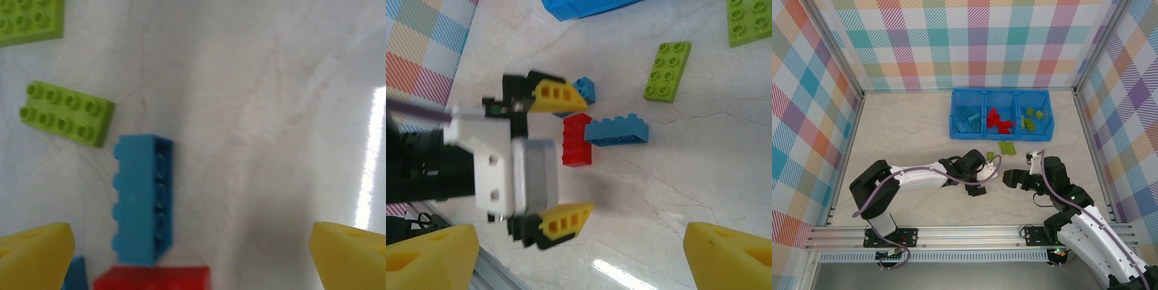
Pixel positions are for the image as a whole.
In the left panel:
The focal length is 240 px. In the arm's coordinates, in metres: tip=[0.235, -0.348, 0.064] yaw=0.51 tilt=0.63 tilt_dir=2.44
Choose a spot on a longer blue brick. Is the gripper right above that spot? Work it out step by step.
Longer blue brick: pixel (145, 199)
Going straight down, the gripper lands at: (210, 216)
Error right in the image ~ -0.026 m
Error up in the image ~ 0.012 m
Image right, in the arm's axes = (cos(yaw), sin(yaw)) = (cos(0.51), sin(0.51)) = (0.873, 0.488)
Image up, in the arm's axes = (-sin(yaw), cos(yaw)) = (-0.488, 0.873)
Move = error right * image right + error up * image up = -0.026 * (0.873, 0.488) + 0.012 * (-0.488, 0.873) = (-0.029, -0.002) m
New position = tip + move = (0.235, -0.348) + (-0.029, -0.002) = (0.206, -0.350) m
Length of the move = sqrt((-0.029)**2 + (-0.002)**2) = 0.029 m
Lined up (within 0.02 m)? 0.029 >= 0.02, so no
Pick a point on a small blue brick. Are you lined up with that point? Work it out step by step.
Small blue brick: pixel (76, 274)
Going straight down, the gripper lands at: (210, 216)
Error right in the image ~ -0.084 m
Error up in the image ~ -0.038 m
Image right, in the arm's axes = (cos(yaw), sin(yaw)) = (cos(0.51), sin(0.51)) = (0.873, 0.488)
Image up, in the arm's axes = (-sin(yaw), cos(yaw)) = (-0.488, 0.873)
Move = error right * image right + error up * image up = -0.084 * (0.873, 0.488) + (-0.038) * (-0.488, 0.873) = (-0.055, -0.074) m
New position = tip + move = (0.235, -0.348) + (-0.055, -0.074) = (0.180, -0.422) m
Length of the move = sqrt((-0.055)**2 + (-0.074)**2) = 0.092 m
Lined up (within 0.02 m)? 0.092 >= 0.02, so no
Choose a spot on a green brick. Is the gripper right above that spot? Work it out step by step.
Green brick: pixel (66, 113)
Going straight down, the gripper lands at: (210, 216)
Error right in the image ~ -0.093 m
Error up in the image ~ 0.066 m
Image right, in the arm's axes = (cos(yaw), sin(yaw)) = (cos(0.51), sin(0.51)) = (0.873, 0.488)
Image up, in the arm's axes = (-sin(yaw), cos(yaw)) = (-0.488, 0.873)
Move = error right * image right + error up * image up = -0.093 * (0.873, 0.488) + 0.066 * (-0.488, 0.873) = (-0.113, 0.012) m
New position = tip + move = (0.235, -0.348) + (-0.113, 0.012) = (0.122, -0.336) m
Length of the move = sqrt((-0.113)**2 + 0.012**2) = 0.114 m
Lined up (within 0.02 m)? 0.114 >= 0.02, so no
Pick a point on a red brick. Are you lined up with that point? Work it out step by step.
Red brick: pixel (152, 278)
Going straight down, the gripper lands at: (210, 216)
Error right in the image ~ -0.030 m
Error up in the image ~ -0.031 m
Image right, in the arm's axes = (cos(yaw), sin(yaw)) = (cos(0.51), sin(0.51)) = (0.873, 0.488)
Image up, in the arm's axes = (-sin(yaw), cos(yaw)) = (-0.488, 0.873)
Move = error right * image right + error up * image up = -0.030 * (0.873, 0.488) + (-0.031) * (-0.488, 0.873) = (-0.011, -0.042) m
New position = tip + move = (0.235, -0.348) + (-0.011, -0.042) = (0.224, -0.390) m
Length of the move = sqrt((-0.011)**2 + (-0.042)**2) = 0.043 m
Lined up (within 0.02 m)? 0.043 >= 0.02, so no
